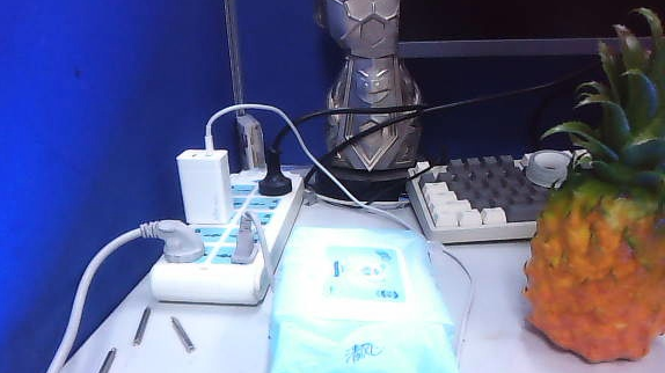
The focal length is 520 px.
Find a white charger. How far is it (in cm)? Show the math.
Pixel: (204, 187)
Endpoints: (201, 149), (210, 224)
Span in pixels = sqrt((210 - 201)^2 + (224 - 149)^2) = 76 px
Real span ≈ 7.5 cm
Depth = focal length * real span / span in pixels = 520 * 7.5 / 76 = 51.3 cm
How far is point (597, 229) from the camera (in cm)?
33.1
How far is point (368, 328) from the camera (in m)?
0.343
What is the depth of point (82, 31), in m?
0.406
